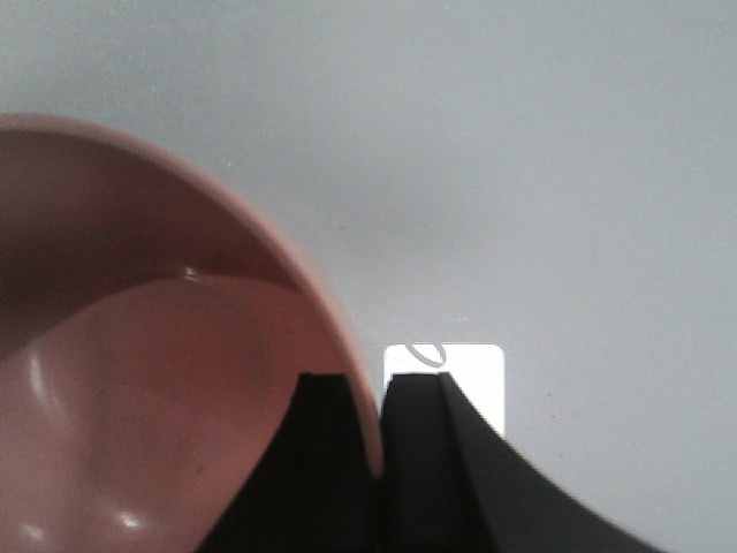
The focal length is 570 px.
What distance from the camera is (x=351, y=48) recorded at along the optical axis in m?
0.217

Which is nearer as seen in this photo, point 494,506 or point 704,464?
point 494,506

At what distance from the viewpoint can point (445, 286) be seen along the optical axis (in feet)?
0.732

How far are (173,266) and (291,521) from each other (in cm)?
12.5

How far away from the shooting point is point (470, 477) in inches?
3.08

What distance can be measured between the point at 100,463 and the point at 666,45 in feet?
0.822

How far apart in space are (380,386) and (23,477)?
121 millimetres

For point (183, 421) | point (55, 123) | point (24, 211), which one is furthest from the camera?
point (55, 123)

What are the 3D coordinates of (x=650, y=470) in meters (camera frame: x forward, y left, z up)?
(0.231, -0.115, -0.084)

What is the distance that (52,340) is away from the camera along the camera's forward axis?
0.573 ft

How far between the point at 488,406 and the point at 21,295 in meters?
0.168

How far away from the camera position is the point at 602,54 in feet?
0.732

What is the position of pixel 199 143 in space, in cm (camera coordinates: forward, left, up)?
(21.6, 6.3, 4.5)

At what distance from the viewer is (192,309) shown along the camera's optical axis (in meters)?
0.184

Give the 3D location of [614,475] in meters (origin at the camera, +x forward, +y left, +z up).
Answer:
(0.231, -0.100, -0.085)

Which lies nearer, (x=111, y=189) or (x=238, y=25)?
(x=111, y=189)

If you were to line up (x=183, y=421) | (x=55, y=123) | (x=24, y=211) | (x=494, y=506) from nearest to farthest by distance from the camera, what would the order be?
(x=494, y=506) → (x=24, y=211) → (x=183, y=421) → (x=55, y=123)

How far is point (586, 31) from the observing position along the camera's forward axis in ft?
0.730

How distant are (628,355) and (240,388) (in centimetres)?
15.2

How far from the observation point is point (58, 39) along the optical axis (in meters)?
0.214

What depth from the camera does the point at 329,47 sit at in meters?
0.217

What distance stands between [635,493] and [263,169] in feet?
0.645

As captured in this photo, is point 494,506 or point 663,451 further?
point 663,451
